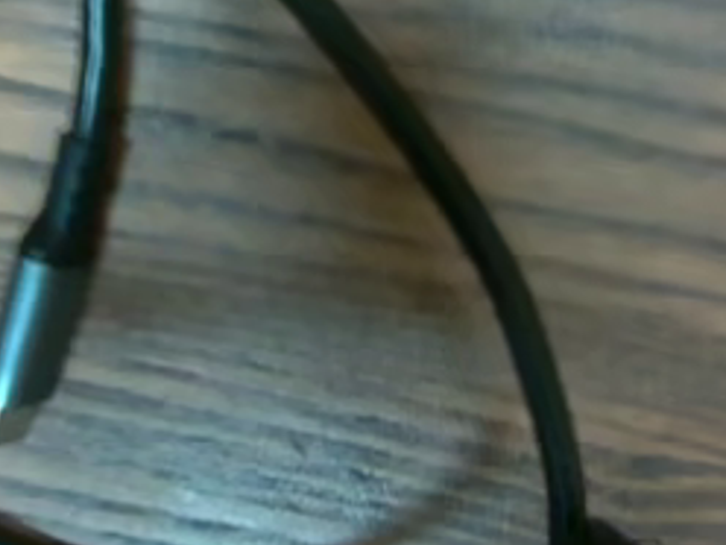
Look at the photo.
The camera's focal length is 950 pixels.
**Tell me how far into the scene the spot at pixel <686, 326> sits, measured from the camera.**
12.6 centimetres

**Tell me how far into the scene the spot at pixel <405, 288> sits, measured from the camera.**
12.4 centimetres

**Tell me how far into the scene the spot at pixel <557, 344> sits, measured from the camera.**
12.7 centimetres

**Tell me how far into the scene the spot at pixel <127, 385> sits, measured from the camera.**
12.7 centimetres

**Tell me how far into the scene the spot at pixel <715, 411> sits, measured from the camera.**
12.9 centimetres

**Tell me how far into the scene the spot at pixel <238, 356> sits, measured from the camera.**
12.6 centimetres

